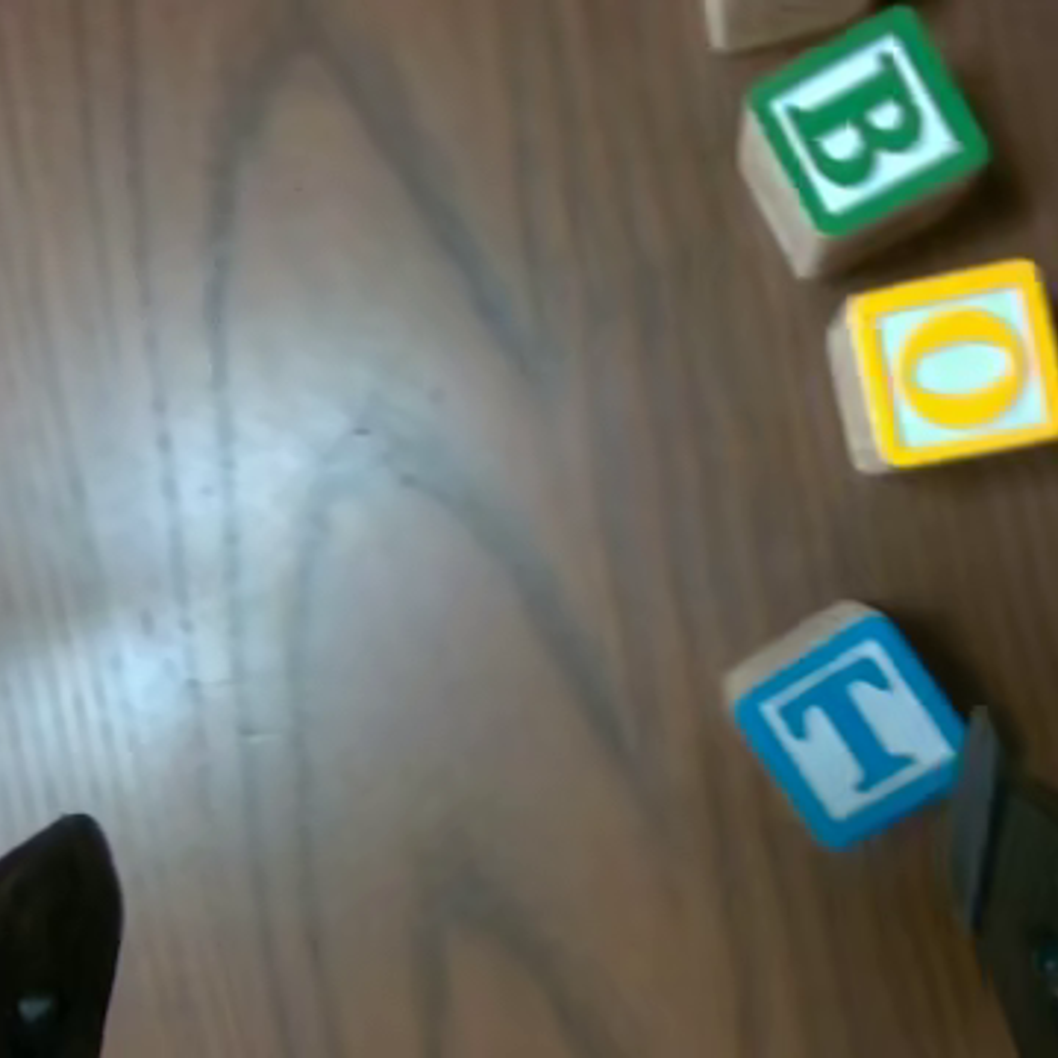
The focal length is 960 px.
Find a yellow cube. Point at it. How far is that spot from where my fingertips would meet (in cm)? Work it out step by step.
Where the fingertips would meet: pixel (506, 874), depth ≈ 9.5 cm
Yellow cube: pixel (944, 342), depth ≈ 15.4 cm
Forward = object depth − fingertip depth = 15.4 − 9.5 = 5.9 cm
Right of the fingertips ≈ 7.1 cm
Down from the fingertips ≈ -6.4 cm
Distance = √(forward² + right² + down²) = √(5.9² + 7.1² + (-6.4)²) = 11.2 cm
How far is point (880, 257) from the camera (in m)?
0.185
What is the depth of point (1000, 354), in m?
0.153
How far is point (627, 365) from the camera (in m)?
0.195
